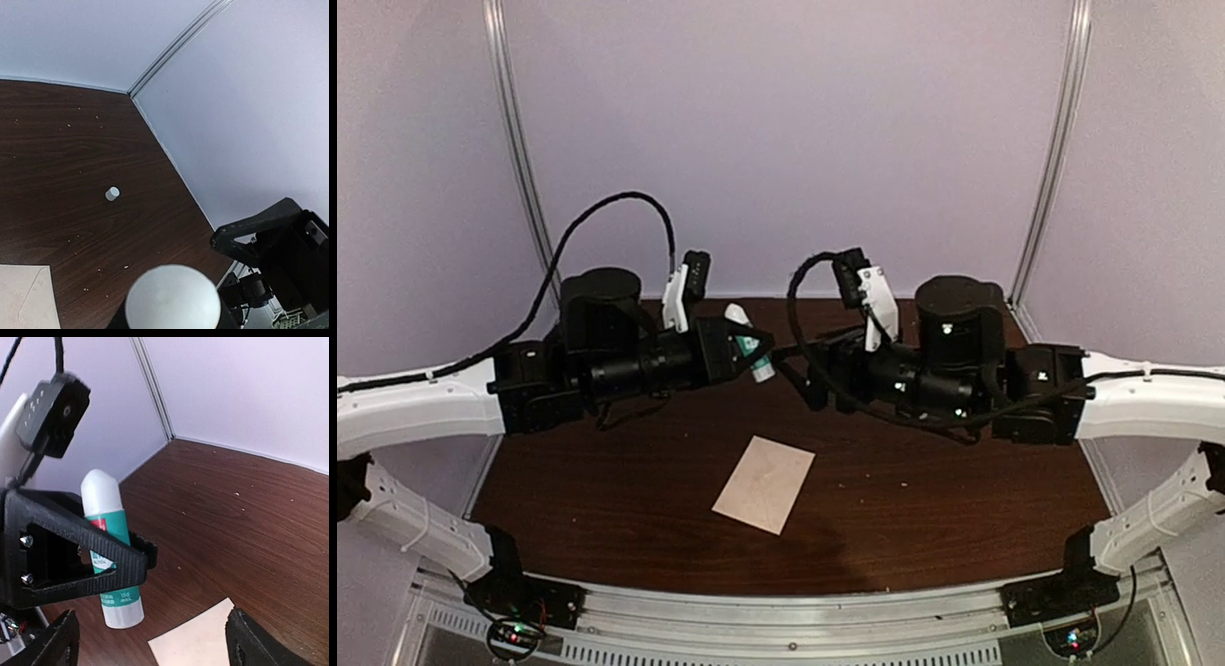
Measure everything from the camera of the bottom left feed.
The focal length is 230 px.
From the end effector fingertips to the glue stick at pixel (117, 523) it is 5.3 centimeters.
